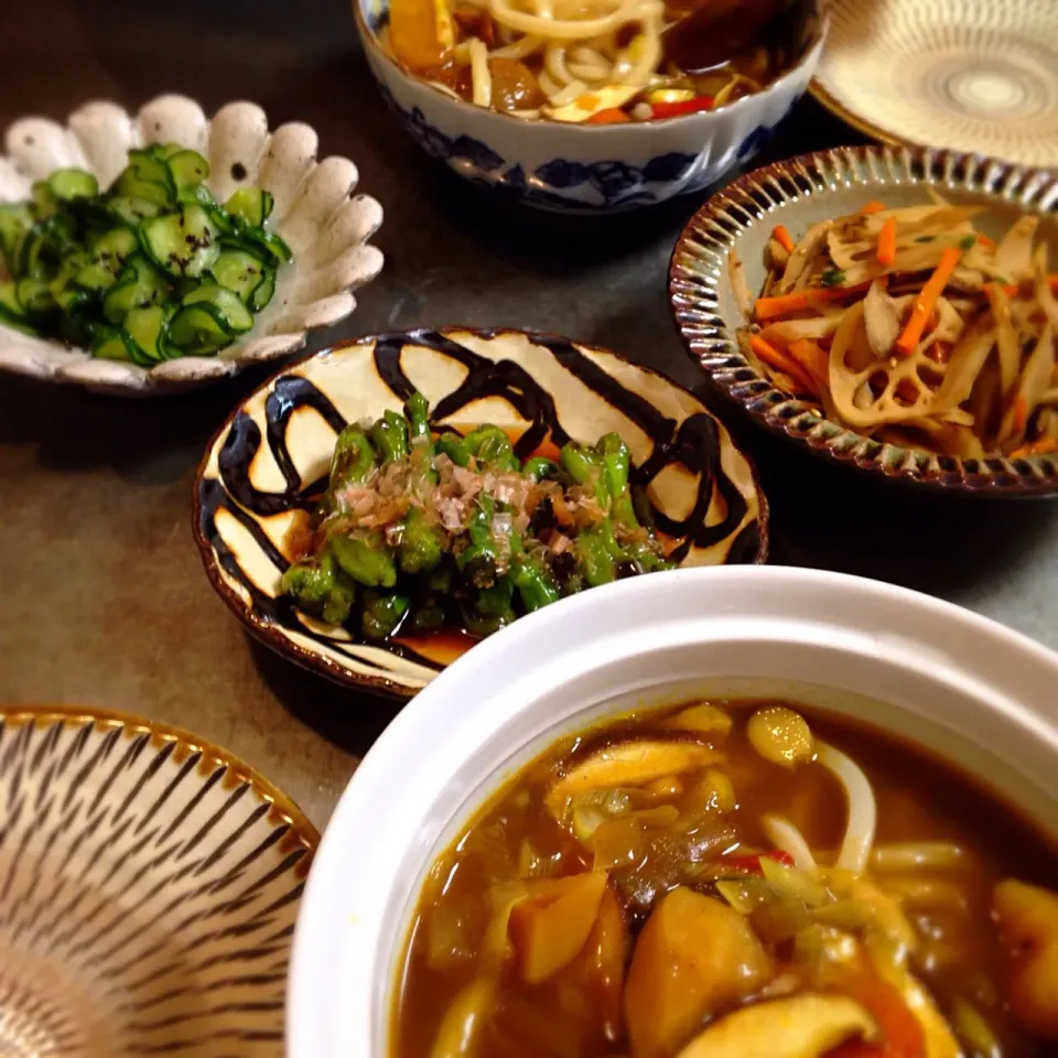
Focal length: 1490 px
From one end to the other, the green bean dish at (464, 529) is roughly 11.9 centimeters.
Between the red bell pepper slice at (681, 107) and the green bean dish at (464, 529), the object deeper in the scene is the red bell pepper slice.
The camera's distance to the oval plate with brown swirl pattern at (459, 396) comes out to 55.6 centimeters.
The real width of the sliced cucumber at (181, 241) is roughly 3.1 centimeters.
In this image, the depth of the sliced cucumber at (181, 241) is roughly 57.8 centimeters.
